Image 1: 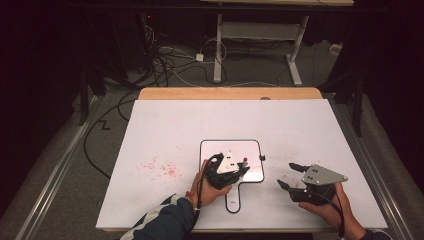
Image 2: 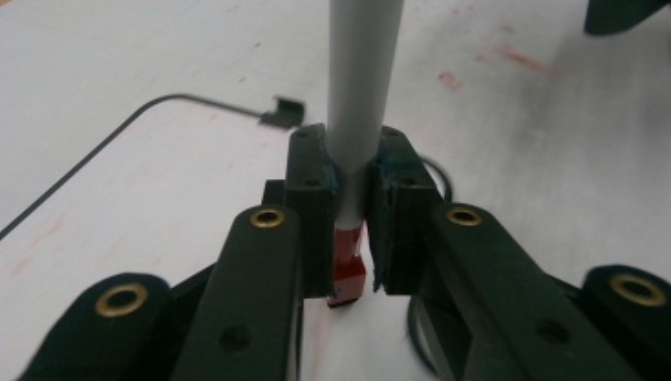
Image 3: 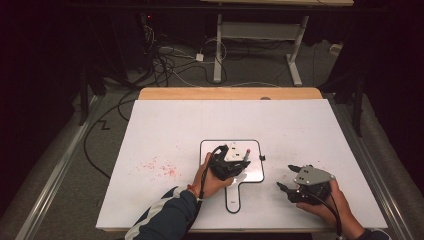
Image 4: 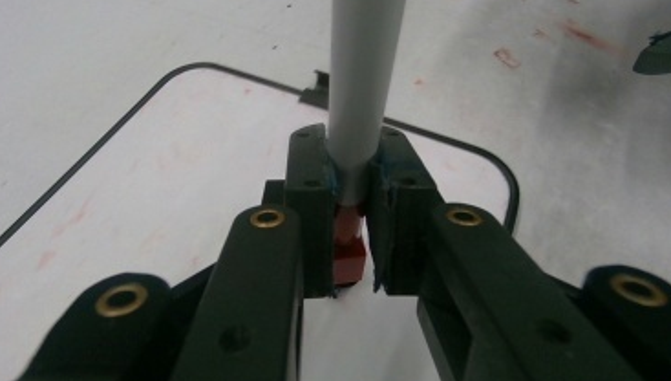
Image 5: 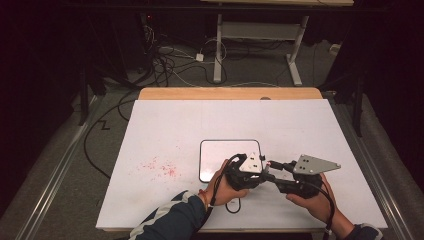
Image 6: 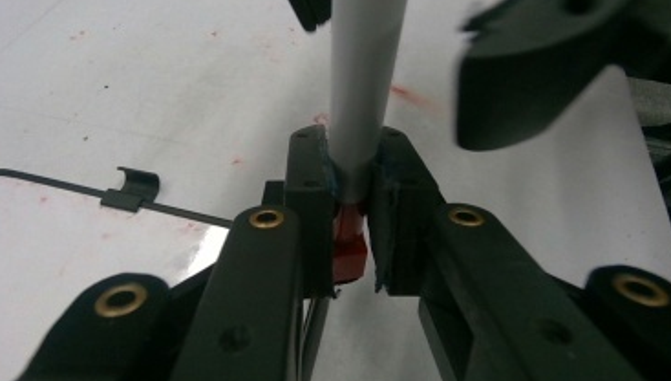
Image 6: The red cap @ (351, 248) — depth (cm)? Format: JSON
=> {"estimate_cm": 10.9}
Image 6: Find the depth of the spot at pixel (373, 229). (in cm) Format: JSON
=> {"estimate_cm": 9.7}
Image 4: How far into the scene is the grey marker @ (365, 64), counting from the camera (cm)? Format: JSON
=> {"estimate_cm": 7.4}
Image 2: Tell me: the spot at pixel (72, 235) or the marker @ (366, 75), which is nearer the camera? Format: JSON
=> {"estimate": "marker @ (366, 75)"}
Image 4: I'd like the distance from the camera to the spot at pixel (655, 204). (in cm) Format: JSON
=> {"estimate_cm": 14.6}
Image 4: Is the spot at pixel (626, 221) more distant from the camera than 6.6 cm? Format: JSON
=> {"estimate": true}
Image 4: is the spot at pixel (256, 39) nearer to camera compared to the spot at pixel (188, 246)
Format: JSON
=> {"estimate": false}
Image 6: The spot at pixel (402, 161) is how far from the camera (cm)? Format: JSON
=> {"estimate_cm": 9.0}
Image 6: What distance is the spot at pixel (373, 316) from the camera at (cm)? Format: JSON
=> {"estimate_cm": 13.9}
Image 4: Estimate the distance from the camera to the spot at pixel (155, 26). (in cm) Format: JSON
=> {"estimate_cm": 21.2}
